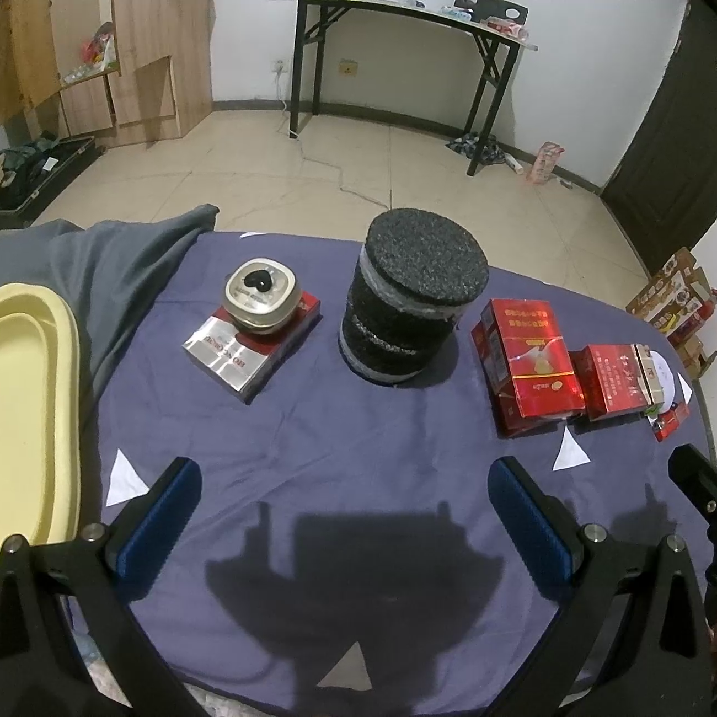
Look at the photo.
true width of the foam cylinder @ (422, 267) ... 5.8 cm
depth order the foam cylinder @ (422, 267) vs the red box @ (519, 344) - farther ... The red box
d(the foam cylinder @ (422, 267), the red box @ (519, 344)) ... 9.9 cm
